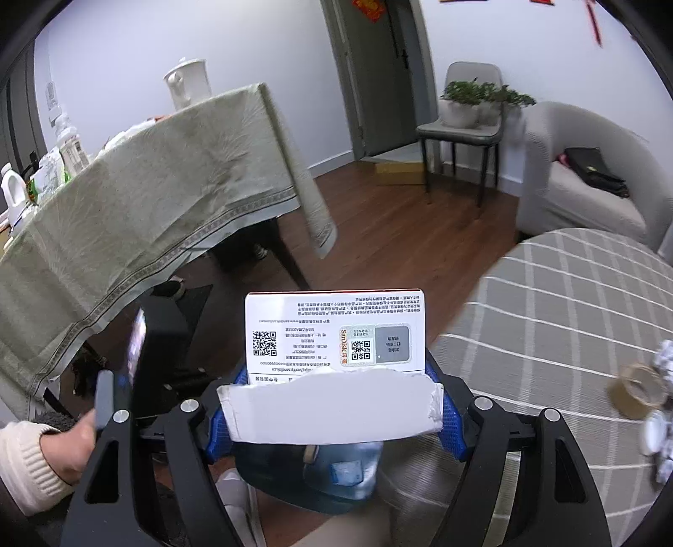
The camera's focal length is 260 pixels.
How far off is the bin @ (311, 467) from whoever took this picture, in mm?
Roughly 507 mm.
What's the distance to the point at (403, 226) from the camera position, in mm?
Roughly 1207 mm.
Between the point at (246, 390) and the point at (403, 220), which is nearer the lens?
The point at (246, 390).
